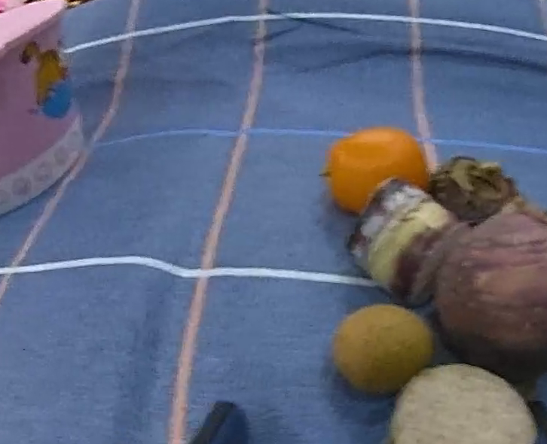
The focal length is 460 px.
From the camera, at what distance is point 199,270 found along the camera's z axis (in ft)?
0.528

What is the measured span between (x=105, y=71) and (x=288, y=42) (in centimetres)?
11.8

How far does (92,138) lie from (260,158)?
107 millimetres

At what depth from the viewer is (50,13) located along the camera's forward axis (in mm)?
186

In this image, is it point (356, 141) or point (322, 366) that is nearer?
point (322, 366)

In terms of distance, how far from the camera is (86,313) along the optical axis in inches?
5.90

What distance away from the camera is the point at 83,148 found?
0.240 m

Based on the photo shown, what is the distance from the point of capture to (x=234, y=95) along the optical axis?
0.252 m

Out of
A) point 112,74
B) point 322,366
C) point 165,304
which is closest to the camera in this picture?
point 322,366

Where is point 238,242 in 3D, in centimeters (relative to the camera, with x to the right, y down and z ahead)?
(-1.3, 0.7, 17.0)

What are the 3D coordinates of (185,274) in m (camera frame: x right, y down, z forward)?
(-0.031, 0.018, 0.160)

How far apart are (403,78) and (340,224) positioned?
0.390 feet

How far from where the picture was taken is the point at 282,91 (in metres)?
0.248

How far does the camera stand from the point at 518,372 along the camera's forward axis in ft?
0.336

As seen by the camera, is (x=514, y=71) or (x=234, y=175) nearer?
(x=234, y=175)

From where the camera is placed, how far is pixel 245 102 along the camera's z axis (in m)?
0.247

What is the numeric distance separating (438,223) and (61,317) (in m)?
0.131

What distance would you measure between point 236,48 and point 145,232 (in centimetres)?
14.0

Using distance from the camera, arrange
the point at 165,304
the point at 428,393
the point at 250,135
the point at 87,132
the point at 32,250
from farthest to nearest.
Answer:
the point at 87,132, the point at 250,135, the point at 32,250, the point at 165,304, the point at 428,393

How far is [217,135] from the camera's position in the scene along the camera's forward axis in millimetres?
228

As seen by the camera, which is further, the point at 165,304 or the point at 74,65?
the point at 74,65

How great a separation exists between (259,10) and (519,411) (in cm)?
25.6

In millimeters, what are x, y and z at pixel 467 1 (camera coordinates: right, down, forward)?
(112, -144, 249)
